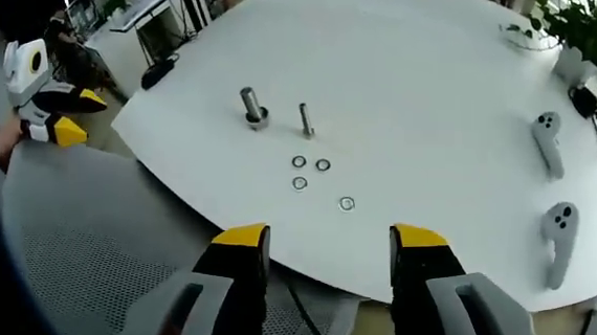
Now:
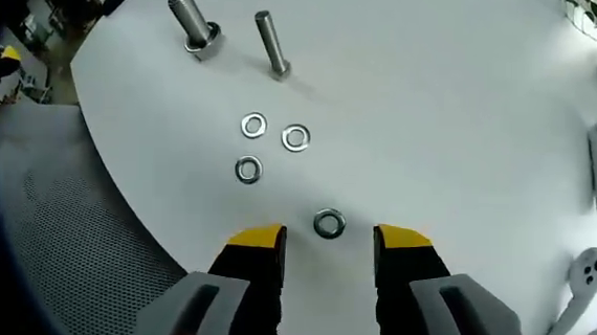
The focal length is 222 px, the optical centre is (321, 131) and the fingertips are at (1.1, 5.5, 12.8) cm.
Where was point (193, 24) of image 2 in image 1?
[253, 108]
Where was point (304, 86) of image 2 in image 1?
[326, 140]
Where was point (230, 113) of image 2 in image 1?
[283, 158]
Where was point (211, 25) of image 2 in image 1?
[262, 109]
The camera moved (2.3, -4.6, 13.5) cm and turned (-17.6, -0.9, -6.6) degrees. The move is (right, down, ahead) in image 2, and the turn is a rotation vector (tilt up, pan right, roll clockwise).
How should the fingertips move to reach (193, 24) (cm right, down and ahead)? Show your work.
In image 1: (253, 108)
Lens distortion: too large to triangulate
Depth by eye ≈ 14.0 cm
Right of the camera ≈ -10.2 cm
Down from the camera ≈ -8.5 cm
From the fingertips = (right, down, depth) - fingertips = (-10.2, -8.5, 14.0) - (1.1, 5.5, 12.8) = (-11.3, -14.0, 1.2) cm
Between the fingers? no
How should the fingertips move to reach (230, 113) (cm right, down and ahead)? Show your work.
In image 1: (283, 158)
Lens distortion: too large to triangulate
Depth by eye ≈ 15.6 cm
Right of the camera ≈ -6.8 cm
Down from the camera ≈ -1.3 cm
From the fingertips = (right, down, depth) - fingertips = (-6.8, -1.3, 15.6) - (1.1, 5.5, 12.8) = (-7.9, -6.8, 2.8) cm
Between the fingers? no
